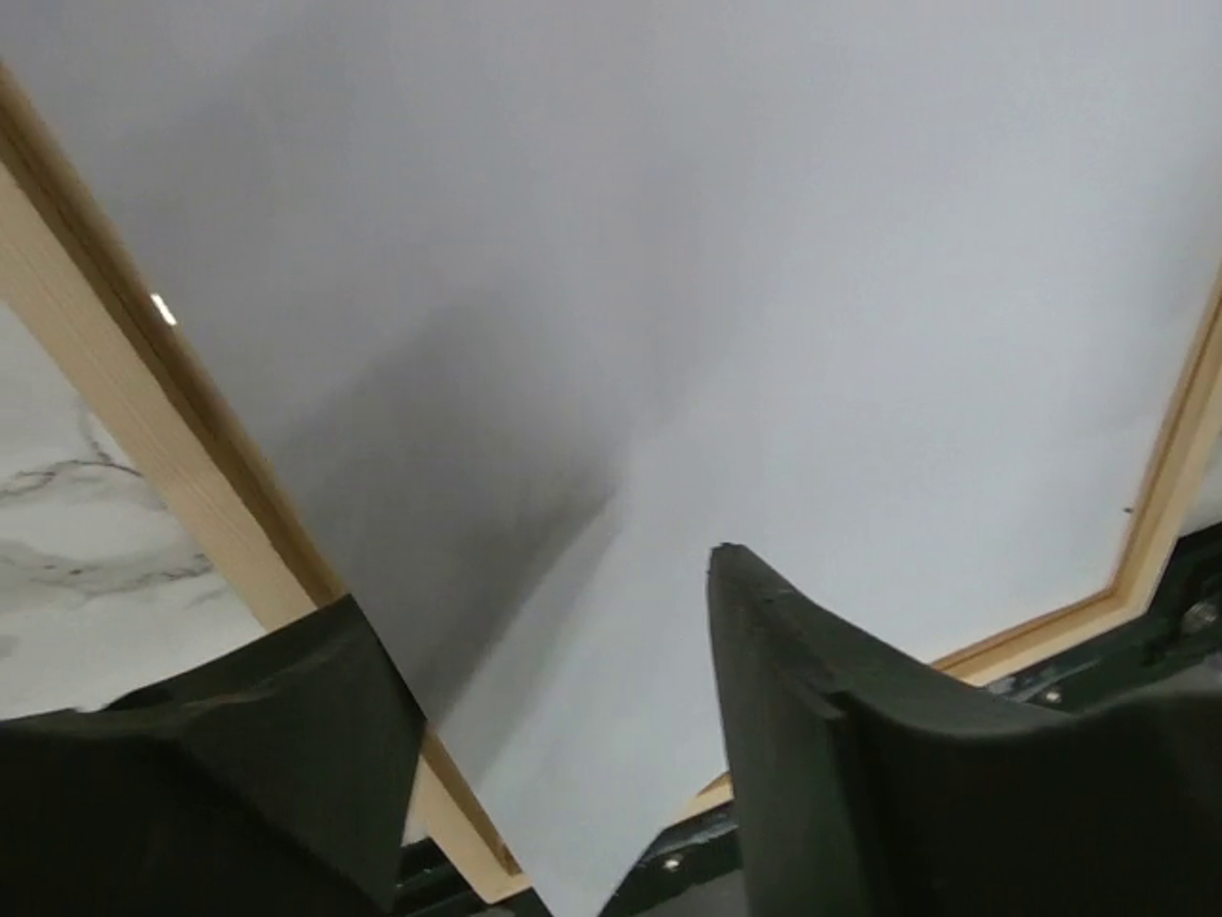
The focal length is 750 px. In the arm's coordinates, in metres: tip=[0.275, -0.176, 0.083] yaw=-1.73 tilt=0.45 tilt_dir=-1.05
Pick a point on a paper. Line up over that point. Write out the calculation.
Paper: pixel (537, 583)
Spot straight below the gripper: (510, 418)
Error right in the picture ≈ 0.002 m
Error up in the picture ≈ -0.058 m
Picture right, in the arm's axes = (cos(yaw), sin(yaw)) = (cos(-1.73), sin(-1.73)) = (-0.159, -0.987)
Picture up, in the arm's axes = (-sin(yaw), cos(yaw)) = (0.987, -0.159)
Move = error right · picture right + error up · picture up = 0.002 · (-0.159, -0.987) + (-0.058) · (0.987, -0.159) = (-0.058, 0.007) m
Goal = tip + move = (0.275, -0.176) + (-0.058, 0.007) = (0.217, -0.169) m
Distance to move = √((-0.058)² + 0.007²) = 0.058 m
Already lined up (within 0.02 m)? 0.058 ≥ 0.02, so no
